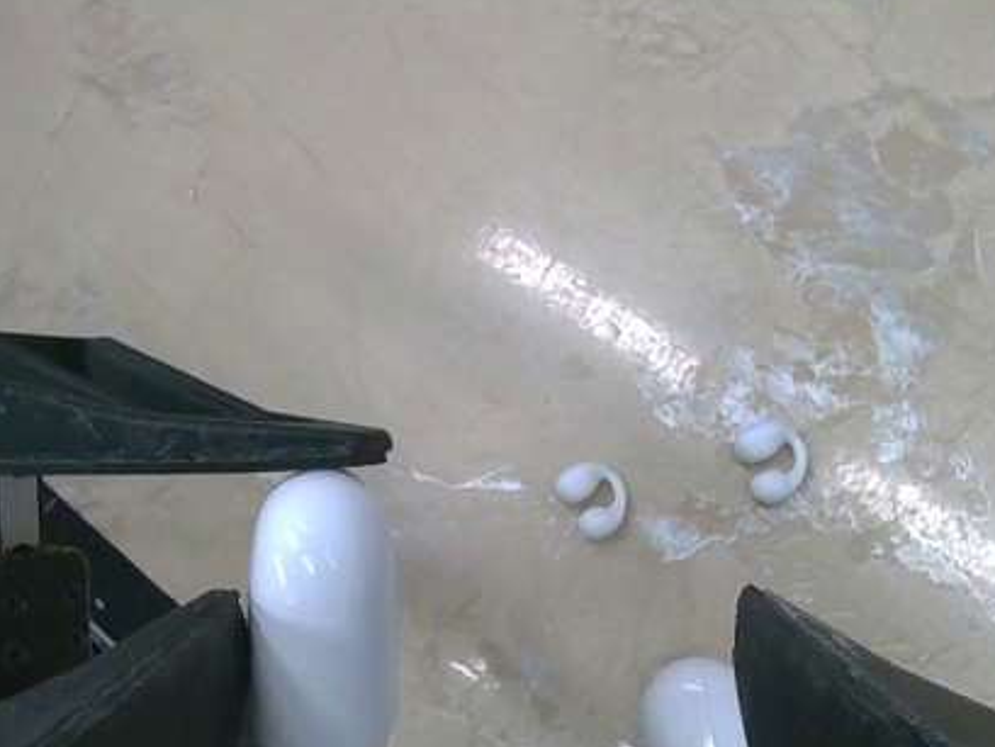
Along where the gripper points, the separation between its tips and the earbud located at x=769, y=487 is 127 millimeters.
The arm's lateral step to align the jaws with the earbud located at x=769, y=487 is 92 millimeters to the right.
